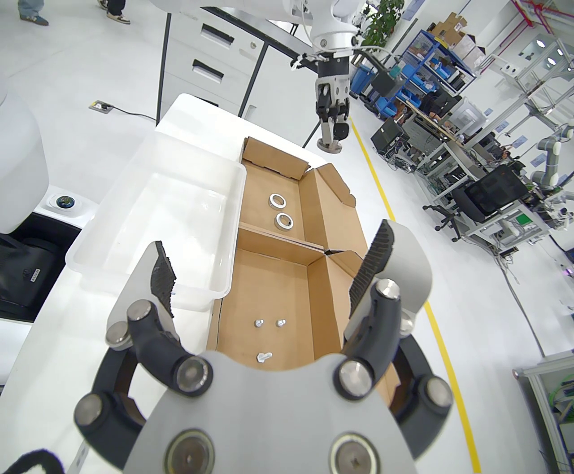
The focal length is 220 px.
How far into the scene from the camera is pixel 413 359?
65mm

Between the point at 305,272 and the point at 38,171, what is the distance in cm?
54.2

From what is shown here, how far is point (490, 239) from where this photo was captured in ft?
10.965

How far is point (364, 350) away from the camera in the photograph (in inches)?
2.57

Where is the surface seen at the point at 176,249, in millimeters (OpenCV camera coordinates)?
(-188, 39, 402)

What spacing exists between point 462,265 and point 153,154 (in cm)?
347.2

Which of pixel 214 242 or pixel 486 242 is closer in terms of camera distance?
pixel 214 242

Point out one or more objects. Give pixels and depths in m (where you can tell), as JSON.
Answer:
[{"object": "clear plastic bin", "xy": [148, 202]}, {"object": "metal flanged bushing", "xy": [330, 146], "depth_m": 0.451}]

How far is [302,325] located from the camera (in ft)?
1.407

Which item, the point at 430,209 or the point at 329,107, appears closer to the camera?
the point at 329,107

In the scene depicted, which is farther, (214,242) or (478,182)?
(478,182)

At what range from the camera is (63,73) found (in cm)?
142.8

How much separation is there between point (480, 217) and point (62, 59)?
4.637 meters

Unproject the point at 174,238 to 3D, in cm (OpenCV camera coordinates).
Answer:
(-19.7, 1.8, 41.1)

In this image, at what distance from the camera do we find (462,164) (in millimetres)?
3177

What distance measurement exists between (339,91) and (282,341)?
0.473 m

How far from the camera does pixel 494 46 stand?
405.9 cm

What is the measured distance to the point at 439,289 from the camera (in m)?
2.114
